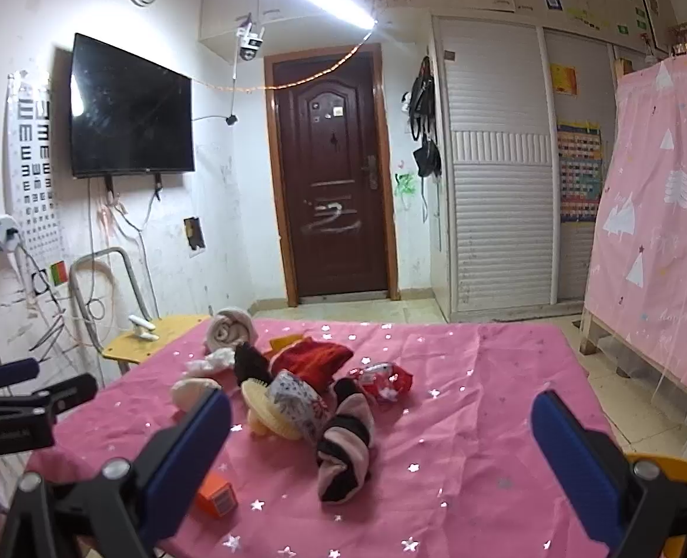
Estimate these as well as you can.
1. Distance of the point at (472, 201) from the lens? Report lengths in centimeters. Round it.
Around 204 centimeters.
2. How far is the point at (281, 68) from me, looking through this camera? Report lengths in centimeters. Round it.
Roughly 249 centimeters.
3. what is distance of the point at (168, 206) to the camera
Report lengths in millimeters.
1721 millimeters.
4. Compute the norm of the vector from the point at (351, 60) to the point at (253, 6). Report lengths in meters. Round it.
Around 0.96 meters, point to point.
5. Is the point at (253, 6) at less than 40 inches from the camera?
no
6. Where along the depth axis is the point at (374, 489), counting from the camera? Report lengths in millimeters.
About 233 millimeters from the camera.
